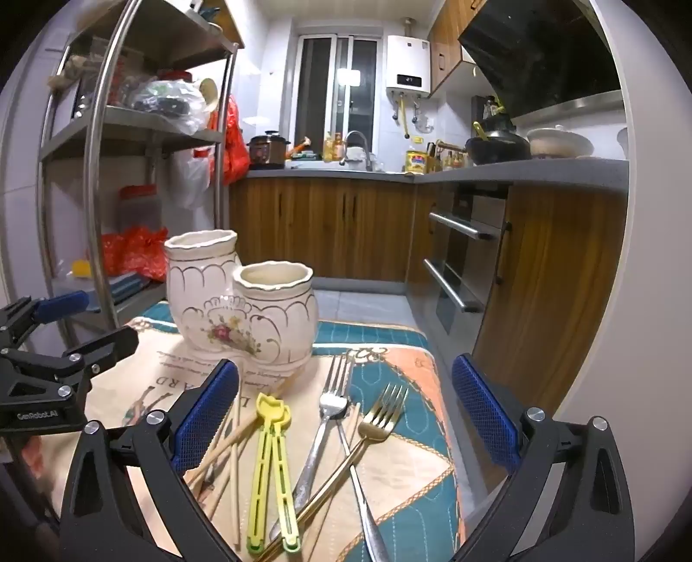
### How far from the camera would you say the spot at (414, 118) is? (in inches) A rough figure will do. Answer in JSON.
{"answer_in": 71}

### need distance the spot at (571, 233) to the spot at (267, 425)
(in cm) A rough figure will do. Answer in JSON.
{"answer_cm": 49}

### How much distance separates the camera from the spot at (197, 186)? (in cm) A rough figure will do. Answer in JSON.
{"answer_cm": 95}

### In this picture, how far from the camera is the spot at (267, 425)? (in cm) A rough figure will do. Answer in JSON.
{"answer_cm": 18}

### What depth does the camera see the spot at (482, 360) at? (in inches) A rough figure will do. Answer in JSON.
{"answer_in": 24}

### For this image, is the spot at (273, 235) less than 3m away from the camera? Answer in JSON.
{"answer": true}

